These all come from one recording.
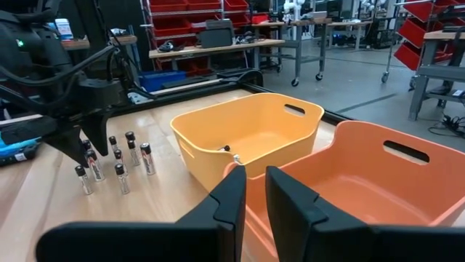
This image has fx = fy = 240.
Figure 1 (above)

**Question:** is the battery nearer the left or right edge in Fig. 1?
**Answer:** Left

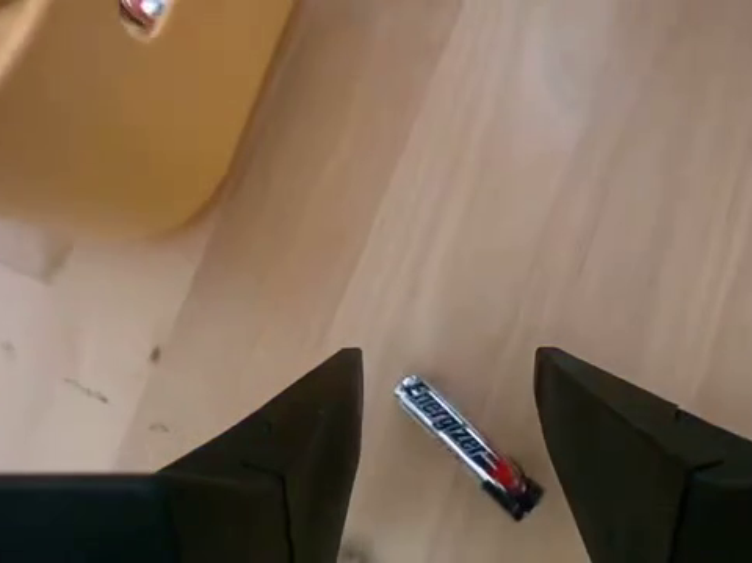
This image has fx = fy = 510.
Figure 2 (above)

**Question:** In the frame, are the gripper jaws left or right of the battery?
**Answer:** Left

